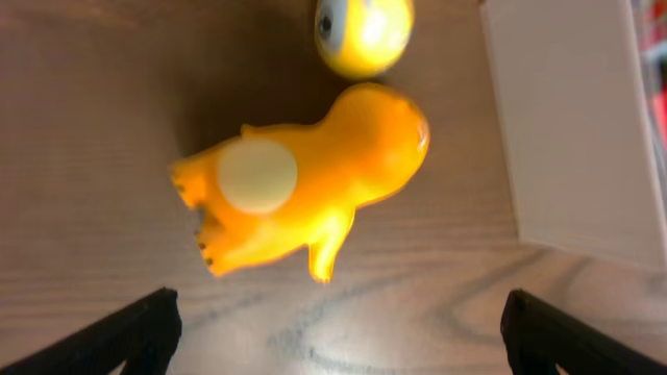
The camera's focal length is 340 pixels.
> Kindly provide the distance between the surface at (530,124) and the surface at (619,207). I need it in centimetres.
7.6
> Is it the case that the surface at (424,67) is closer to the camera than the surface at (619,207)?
no
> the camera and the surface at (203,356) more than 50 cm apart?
no
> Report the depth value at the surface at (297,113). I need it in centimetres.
22.7
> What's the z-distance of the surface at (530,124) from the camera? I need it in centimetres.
22.6
